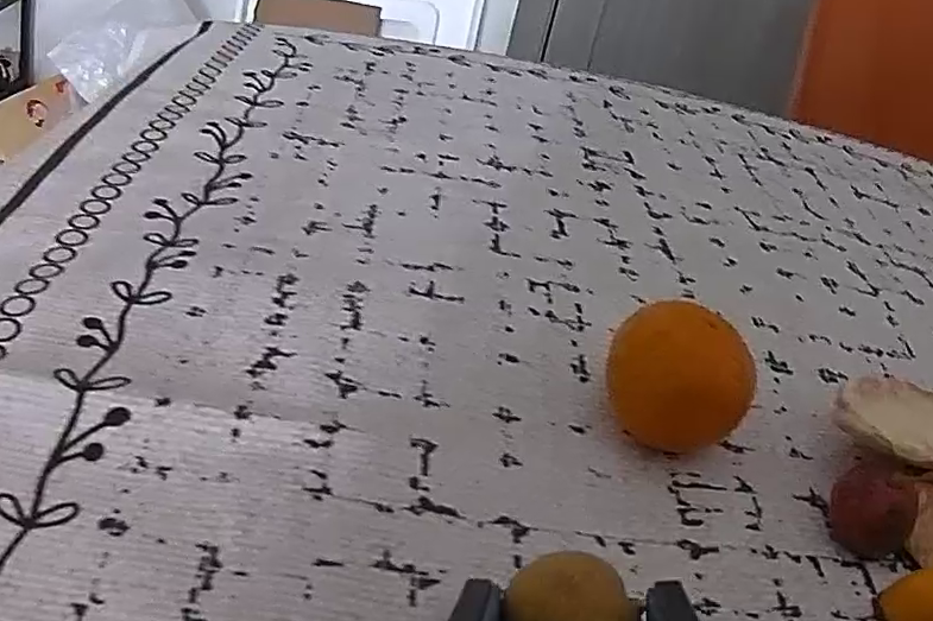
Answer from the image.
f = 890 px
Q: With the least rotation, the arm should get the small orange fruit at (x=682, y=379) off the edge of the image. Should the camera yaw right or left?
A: Left
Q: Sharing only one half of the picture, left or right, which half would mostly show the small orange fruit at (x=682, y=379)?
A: Right
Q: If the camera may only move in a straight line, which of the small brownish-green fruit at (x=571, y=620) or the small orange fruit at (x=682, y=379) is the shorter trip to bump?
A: The small brownish-green fruit
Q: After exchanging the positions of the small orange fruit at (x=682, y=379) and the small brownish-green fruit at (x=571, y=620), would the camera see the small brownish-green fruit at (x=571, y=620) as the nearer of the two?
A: No
